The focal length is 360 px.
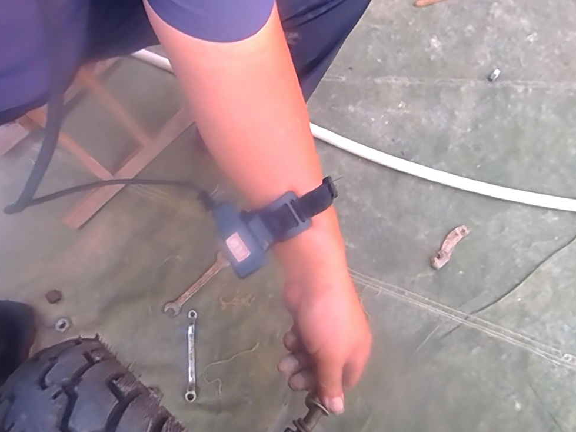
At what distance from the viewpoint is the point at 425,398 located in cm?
56.6

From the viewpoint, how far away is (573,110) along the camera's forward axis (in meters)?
0.73

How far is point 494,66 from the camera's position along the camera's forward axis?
0.75 meters

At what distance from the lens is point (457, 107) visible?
728 mm

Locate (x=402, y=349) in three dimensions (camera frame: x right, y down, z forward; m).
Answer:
(0.185, 0.217, 0.590)

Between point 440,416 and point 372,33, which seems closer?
point 440,416

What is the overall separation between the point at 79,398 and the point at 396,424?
1.687 feet

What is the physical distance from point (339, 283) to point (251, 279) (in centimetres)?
33.9

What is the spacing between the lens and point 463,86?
741 millimetres

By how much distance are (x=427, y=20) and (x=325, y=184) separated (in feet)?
2.20

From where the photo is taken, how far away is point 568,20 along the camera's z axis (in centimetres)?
78.9

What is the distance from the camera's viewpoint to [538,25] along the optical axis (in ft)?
2.58

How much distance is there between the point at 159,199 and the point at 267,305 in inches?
11.10

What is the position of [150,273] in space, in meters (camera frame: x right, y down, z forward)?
(-0.245, 0.102, 0.631)

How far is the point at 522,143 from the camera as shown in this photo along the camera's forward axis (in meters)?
0.71

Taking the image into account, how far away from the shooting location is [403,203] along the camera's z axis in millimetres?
674

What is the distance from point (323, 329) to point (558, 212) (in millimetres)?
587

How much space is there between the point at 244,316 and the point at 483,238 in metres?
0.45

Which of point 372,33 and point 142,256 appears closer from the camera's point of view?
point 142,256

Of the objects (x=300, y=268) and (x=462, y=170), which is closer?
(x=300, y=268)

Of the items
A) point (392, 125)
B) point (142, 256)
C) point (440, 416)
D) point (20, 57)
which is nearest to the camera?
point (20, 57)

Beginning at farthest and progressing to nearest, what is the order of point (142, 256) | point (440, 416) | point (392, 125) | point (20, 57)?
point (392, 125)
point (142, 256)
point (440, 416)
point (20, 57)

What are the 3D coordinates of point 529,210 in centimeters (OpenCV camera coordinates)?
(43.8, -1.0, 66.6)
